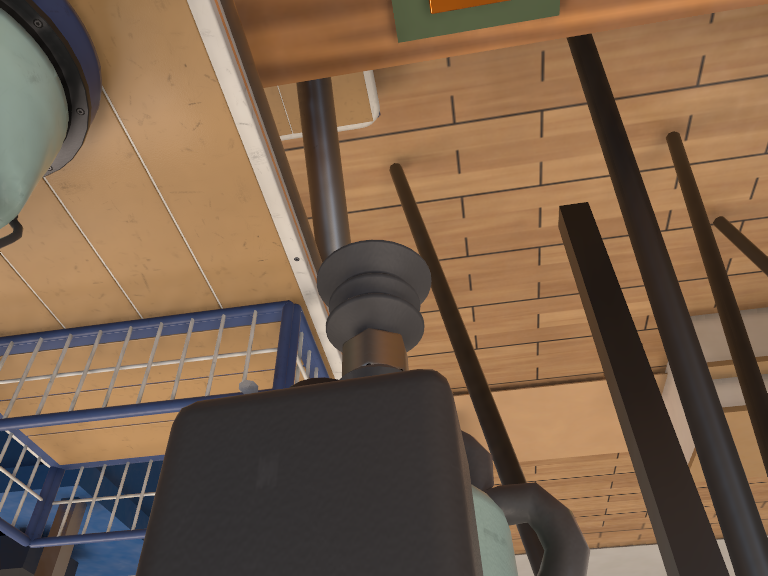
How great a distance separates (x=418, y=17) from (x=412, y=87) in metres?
0.94

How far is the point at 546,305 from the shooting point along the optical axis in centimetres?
212.1

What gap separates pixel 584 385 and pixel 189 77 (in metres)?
2.25

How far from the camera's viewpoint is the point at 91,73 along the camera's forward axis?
437 millimetres

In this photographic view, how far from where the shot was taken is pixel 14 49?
377mm

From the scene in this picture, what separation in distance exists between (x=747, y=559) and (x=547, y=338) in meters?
1.75

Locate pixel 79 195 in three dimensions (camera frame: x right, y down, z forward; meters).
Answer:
(-0.264, -0.080, 0.539)

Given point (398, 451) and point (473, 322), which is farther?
point (473, 322)

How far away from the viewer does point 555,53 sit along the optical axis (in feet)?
4.82

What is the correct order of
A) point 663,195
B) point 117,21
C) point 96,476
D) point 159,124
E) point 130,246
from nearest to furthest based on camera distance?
point 117,21 < point 159,124 < point 130,246 < point 96,476 < point 663,195

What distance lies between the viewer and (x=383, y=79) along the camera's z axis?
1.51 metres

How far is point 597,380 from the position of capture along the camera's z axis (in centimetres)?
241.6

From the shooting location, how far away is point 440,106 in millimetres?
1565

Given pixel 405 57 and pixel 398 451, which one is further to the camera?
pixel 405 57

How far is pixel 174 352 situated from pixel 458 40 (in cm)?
44.9

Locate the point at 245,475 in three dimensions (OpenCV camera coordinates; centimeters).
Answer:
(-1.4, 1.9, 6.2)

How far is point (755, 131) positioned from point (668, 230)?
0.36 m

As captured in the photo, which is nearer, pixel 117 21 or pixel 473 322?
pixel 117 21

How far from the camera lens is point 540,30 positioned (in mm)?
634

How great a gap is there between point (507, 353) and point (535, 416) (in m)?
0.44

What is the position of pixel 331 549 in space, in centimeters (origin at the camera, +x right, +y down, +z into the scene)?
(-0.5, 2.3, 5.5)

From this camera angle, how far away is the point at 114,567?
67.12 inches

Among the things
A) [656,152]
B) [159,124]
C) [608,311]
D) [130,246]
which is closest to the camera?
[159,124]
